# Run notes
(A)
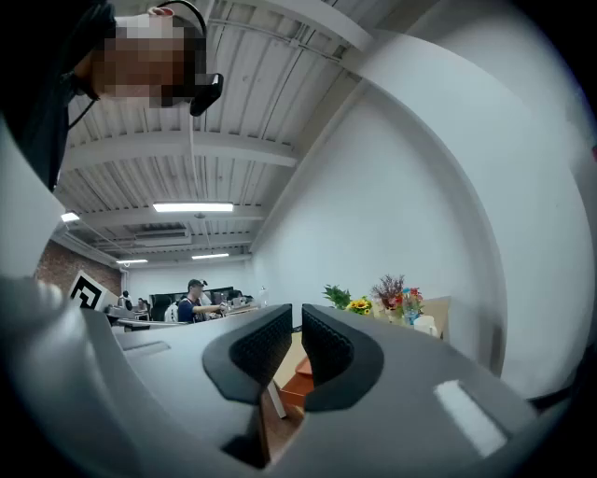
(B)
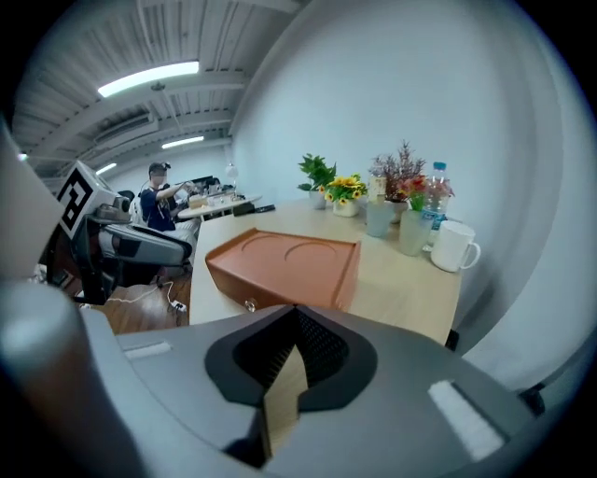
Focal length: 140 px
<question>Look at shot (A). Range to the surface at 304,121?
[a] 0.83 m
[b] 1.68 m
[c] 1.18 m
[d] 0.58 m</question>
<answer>b</answer>
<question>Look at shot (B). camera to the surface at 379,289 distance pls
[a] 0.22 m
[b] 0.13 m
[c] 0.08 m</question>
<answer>a</answer>
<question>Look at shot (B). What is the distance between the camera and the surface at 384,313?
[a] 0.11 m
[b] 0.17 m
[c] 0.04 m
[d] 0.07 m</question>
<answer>b</answer>
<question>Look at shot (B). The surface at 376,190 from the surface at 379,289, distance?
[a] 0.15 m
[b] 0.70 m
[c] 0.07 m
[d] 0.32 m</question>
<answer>d</answer>
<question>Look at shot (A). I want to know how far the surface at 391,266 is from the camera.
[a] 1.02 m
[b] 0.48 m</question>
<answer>a</answer>
